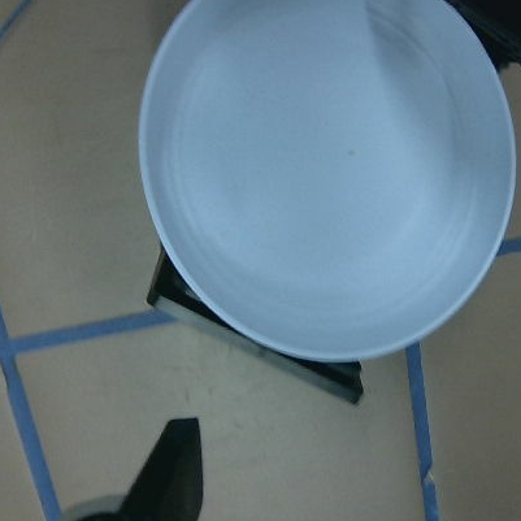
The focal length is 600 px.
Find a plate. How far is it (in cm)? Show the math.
Position in the image: (328, 140)
Opposite edges: (162, 45), (489, 263)
Apparent size = √((489 − 162)² + (263 − 45)²) = 393 px
True size ≈ 20.1 cm
Distance = focal length × true size / apparent size = 600 × 20.1 / 393 = 30.7 cm
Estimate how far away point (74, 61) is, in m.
0.321
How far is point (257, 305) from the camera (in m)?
0.320
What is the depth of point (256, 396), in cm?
38.5
